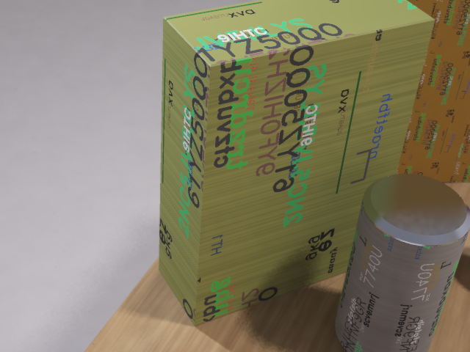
> Depth-wise, the box seen at [277, 140] or the surface at [100, 203]: which comes first?
The box seen at [277, 140]
> Farther one, the surface at [89, 1] or the can seen at [401, 264]?
The surface at [89, 1]
> quick check: the surface at [34, 71] or the surface at [263, 143] closer to cam?
The surface at [263, 143]
> In terms of distance from the camera, does the surface at [377, 105] exceed the surface at [430, 67]?
Nope
> What's the distance to the surface at [186, 254] from the camera position in metres?
About 0.526 m
> Measure the box seen at [277, 140] to the surface at [100, 203], straight line. [metres]
About 1.319 m
